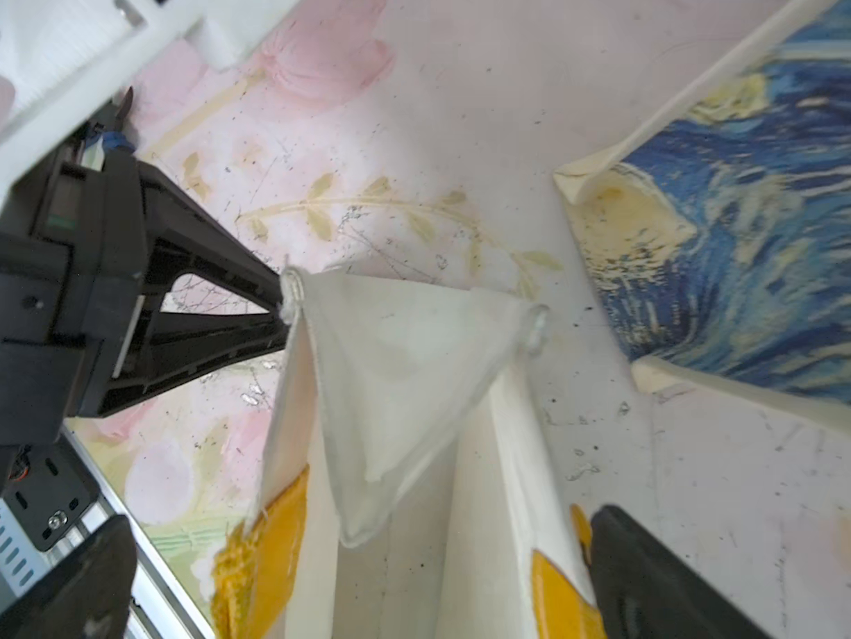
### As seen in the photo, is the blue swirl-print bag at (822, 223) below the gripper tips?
No

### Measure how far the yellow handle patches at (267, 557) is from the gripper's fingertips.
About 3.9 centimetres

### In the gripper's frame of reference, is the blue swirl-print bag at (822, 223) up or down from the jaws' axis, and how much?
2.1 centimetres up

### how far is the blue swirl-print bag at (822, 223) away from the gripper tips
About 21.7 centimetres

